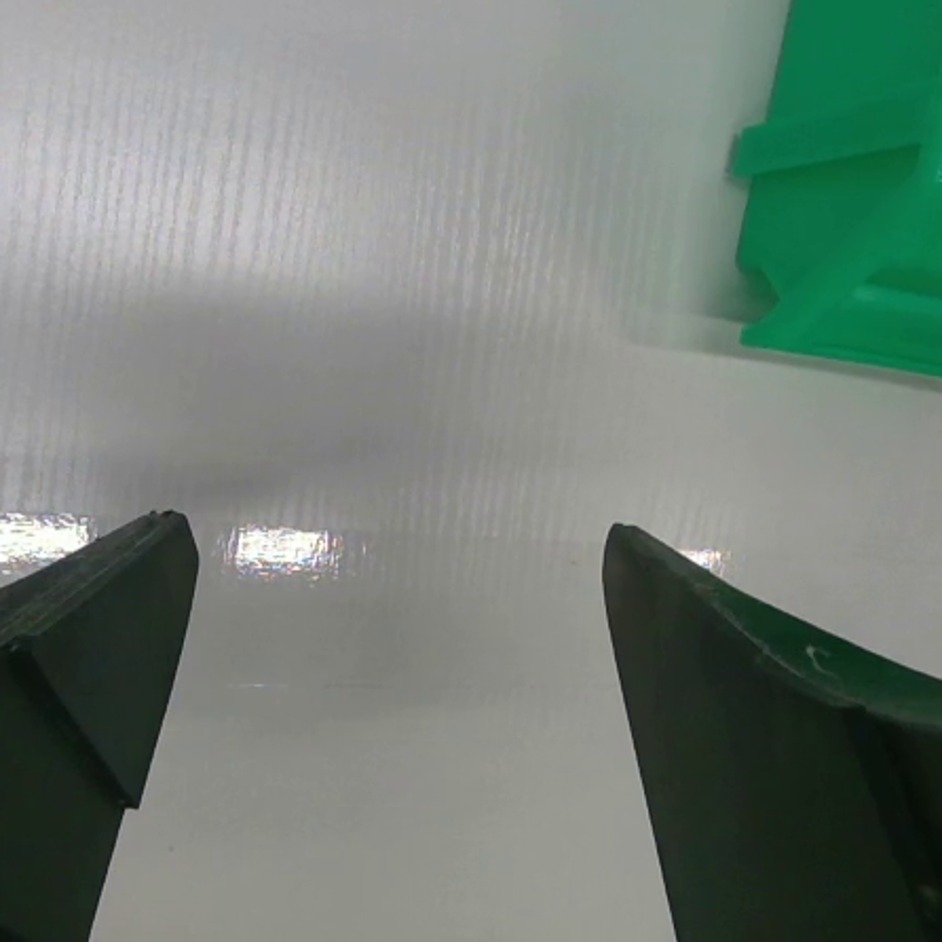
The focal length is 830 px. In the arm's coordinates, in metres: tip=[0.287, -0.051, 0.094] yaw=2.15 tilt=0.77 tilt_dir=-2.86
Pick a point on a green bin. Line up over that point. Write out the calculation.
Green bin: at (915, 161)
Spot straight below the gripper: (326, 452)
Gap right in the image: about 0.121 m
Gap up in the image: about 0.072 m
Image right, in the arm's axes = (cos(yaw), sin(yaw)) = (cos(2.15), sin(2.15)) = (-0.547, 0.837)
Image up, in the arm's axes = (-sin(yaw), cos(yaw)) = (-0.837, -0.547)
Move = gap right * image right + gap up * image up = 0.121 * (-0.547, 0.837) + 0.072 * (-0.837, -0.547) = (-0.126, 0.062) m
Goal = tip + move = (0.287, -0.051) + (-0.126, 0.062) = (0.161, 0.011) m
Length of the move = sqrt((-0.126)^2 + 0.062^2) = 0.140 m
Lined up already (within 0.02 m)? 0.140 >= 0.02, so no
